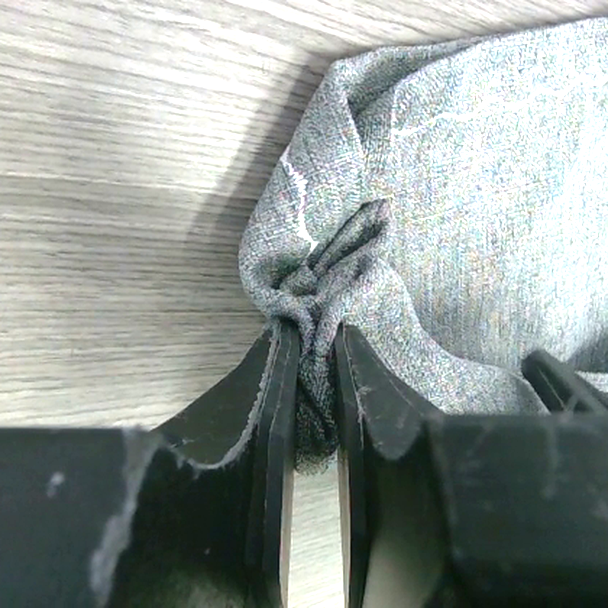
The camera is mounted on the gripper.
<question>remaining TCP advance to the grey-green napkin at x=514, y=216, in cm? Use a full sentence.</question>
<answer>The gripper's remaining advance to be level with the grey-green napkin at x=514, y=216 is 6.5cm.</answer>
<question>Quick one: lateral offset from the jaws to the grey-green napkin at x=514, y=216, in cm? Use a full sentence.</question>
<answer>Measured left/right from the fingertips, the grey-green napkin at x=514, y=216 sits 7.3cm right.</answer>
